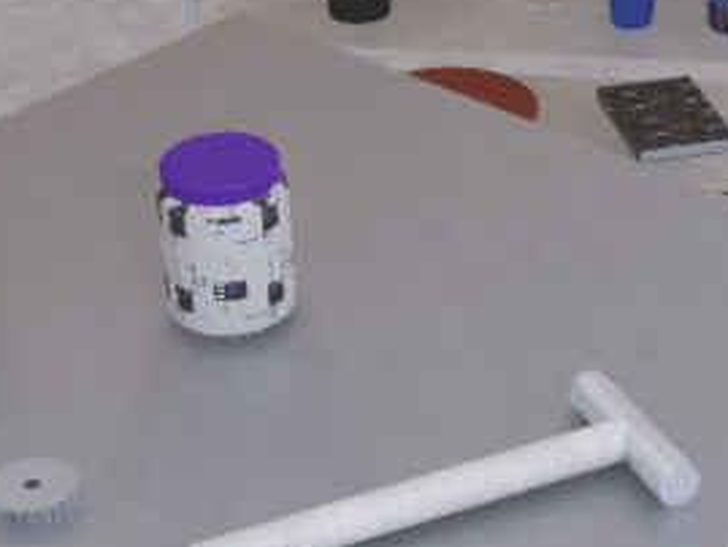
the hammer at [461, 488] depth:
1.21 meters.
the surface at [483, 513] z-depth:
1.22 meters.
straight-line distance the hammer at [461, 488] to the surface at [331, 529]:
0.08 meters.
